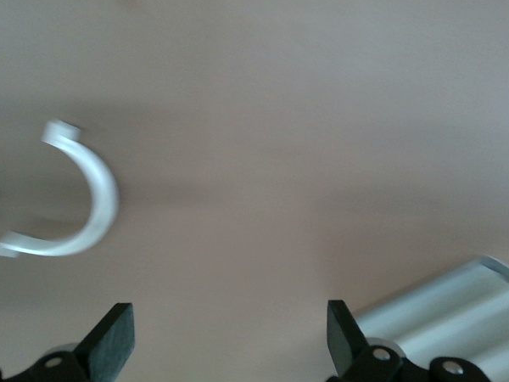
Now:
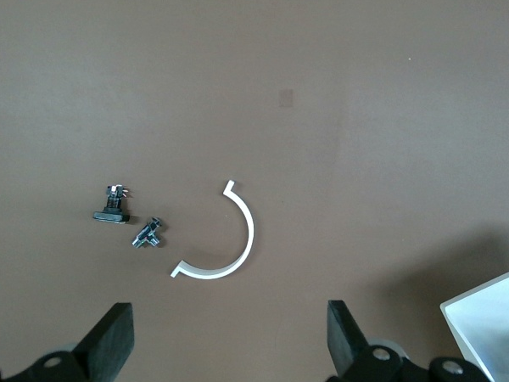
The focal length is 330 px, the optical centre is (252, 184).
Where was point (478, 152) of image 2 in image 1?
[395, 73]
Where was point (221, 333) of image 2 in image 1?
[93, 307]
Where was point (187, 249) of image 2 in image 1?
[25, 218]
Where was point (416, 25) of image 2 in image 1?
out of view
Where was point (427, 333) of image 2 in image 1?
[328, 282]
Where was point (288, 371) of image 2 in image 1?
[179, 335]
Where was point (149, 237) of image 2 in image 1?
out of view
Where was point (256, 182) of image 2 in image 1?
[104, 125]
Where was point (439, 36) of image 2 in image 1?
out of view
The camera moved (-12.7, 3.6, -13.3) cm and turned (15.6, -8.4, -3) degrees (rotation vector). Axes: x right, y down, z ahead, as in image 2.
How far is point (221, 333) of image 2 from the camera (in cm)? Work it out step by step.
Match in image 1: (93, 307)
Lens distortion: small
With the camera's turn undone = (93, 307) rotated by (-15.6, 8.4, 3) degrees = (122, 403)
Parallax in x = 122 - 221 = -99 px
Pixels from centre = 122 - 252 = -130 px
Depth = (focal length * move right - pixels from centre * move ahead) / parallax = (330 * (-12.7) - (-130) * (-13.3)) / (-99) = (-4191 - 1729) / (-99) = -5920 / (-99) = 59.8 cm
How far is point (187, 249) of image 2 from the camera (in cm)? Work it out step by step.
Match in image 1: (25, 218)
Lens distortion: small
With the camera's turn undone = (25, 218) rotated by (-15.6, 8.4, 3) degrees = (76, 296)
Parallax in x = 76 - 187 = -111 px
Pixels from centre = 76 - 252 = -176 px
Depth = (focal length * move right - pixels from centre * move ahead) / parallax = (330 * (-12.7) - (-176) * (-13.3)) / (-111) = (-4191 - 2340.8) / (-111) = -6531.8 / (-111) = 58.8 cm
